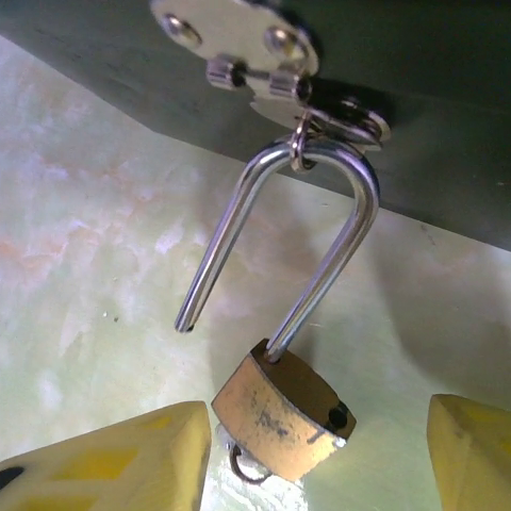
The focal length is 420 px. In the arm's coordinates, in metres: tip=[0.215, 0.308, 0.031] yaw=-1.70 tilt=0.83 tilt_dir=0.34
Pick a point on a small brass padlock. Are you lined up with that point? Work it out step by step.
Small brass padlock: pixel (283, 409)
Spot straight below the gripper: (318, 418)
Offset right in the picture ≈ -0.005 m
Offset up in the picture ≈ 0.002 m
Picture right, in the arm's axes = (cos(yaw), sin(yaw)) = (cos(-1.70), sin(-1.70)) = (-0.129, -0.992)
Picture up, in the arm's axes = (-sin(yaw), cos(yaw)) = (0.992, -0.129)
Move = offset right × picture right + offset up × picture up = -0.005 × (-0.129, -0.992) + 0.002 × (0.992, -0.129) = (0.003, 0.005) m
New position = tip + move = (0.215, 0.308) + (0.003, 0.005) = (0.218, 0.313) m
Length of the move = √(0.003² + 0.005²) = 0.006 m
Lined up (within 0.02 m)? 0.006 < 0.02, so yes
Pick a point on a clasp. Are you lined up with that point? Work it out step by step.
Clasp: pixel (334, 119)
Spot straight below the gripper: (318, 418)
Offset right in the picture ≈ 0.023 m
Offset up in the picture ≈ 0.045 m
Picture right, in the arm's axes = (cos(yaw), sin(yaw)) = (cos(-1.70), sin(-1.70)) = (-0.129, -0.992)
Picture up, in the arm's axes = (-sin(yaw), cos(yaw)) = (0.992, -0.129)
Move = offset right × picture right + offset up × picture up = 0.023 × (-0.129, -0.992) + 0.045 × (0.992, -0.129) = (0.042, -0.029) m
New position = tip + move = (0.215, 0.308) + (0.042, -0.029) = (0.257, 0.279) m
Length of the move = √(0.042² + (-0.029)²) = 0.051 m
Lined up (within 0.02 m)? 0.051 ≥ 0.02, so no
